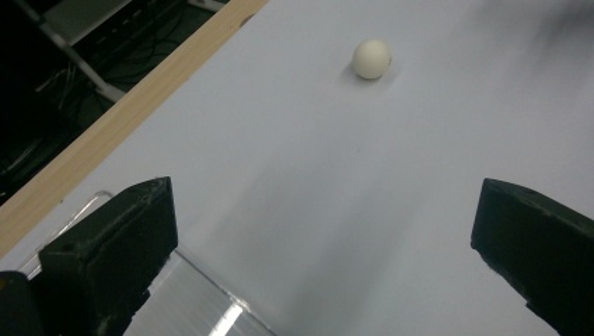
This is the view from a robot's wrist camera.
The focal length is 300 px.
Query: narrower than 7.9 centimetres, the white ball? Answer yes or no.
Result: yes
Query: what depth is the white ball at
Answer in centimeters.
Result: 30.6 centimetres
